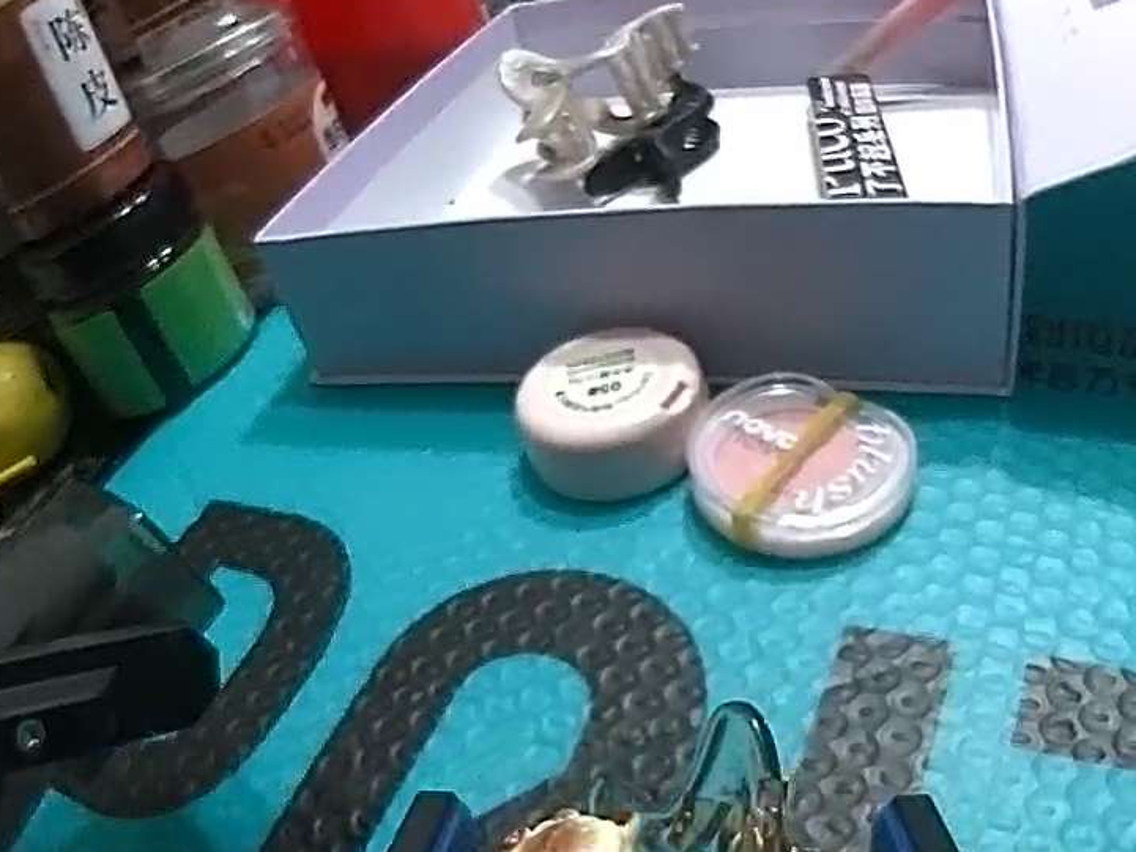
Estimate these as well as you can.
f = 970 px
What does the pink round compact at (794, 468) measure across? Tell me briefly. Answer: The estimated width of the pink round compact at (794, 468) is 5.3 centimetres.
Distance of the pink round compact at (794, 468) from the lens? Tell me briefly. Answer: The depth of the pink round compact at (794, 468) is 22.3 centimetres.
